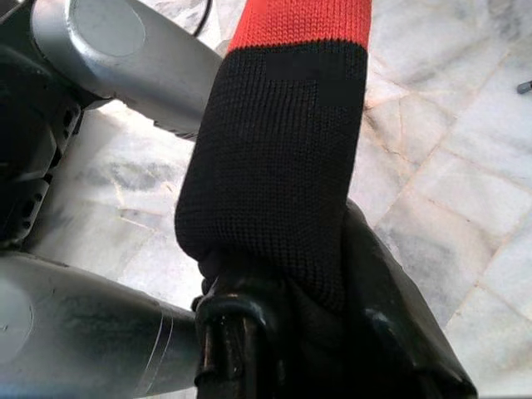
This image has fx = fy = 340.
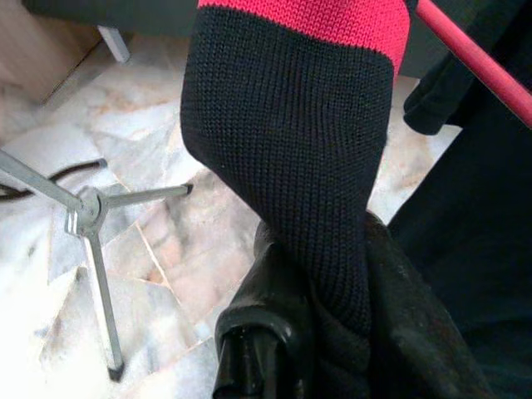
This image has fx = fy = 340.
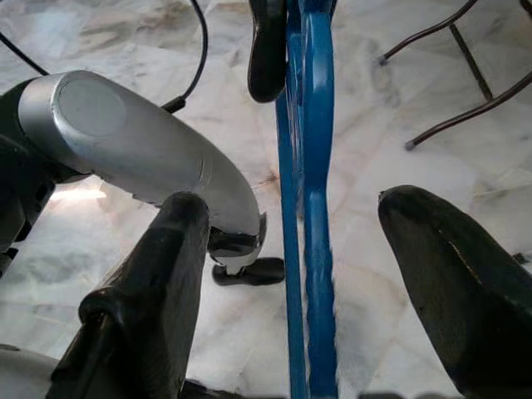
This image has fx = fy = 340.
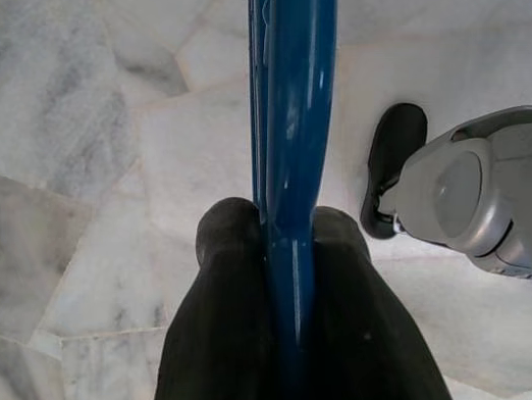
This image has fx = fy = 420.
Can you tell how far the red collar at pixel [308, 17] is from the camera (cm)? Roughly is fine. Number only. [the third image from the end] 7
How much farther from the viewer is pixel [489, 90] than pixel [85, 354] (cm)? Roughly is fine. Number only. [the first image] 69
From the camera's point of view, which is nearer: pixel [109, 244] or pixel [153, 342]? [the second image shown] pixel [153, 342]
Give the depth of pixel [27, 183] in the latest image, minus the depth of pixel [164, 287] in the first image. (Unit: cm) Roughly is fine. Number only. -19
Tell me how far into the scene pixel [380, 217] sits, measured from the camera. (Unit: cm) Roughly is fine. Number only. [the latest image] 60
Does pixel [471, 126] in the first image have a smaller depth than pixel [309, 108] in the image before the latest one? no
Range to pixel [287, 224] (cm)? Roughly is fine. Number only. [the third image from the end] 6
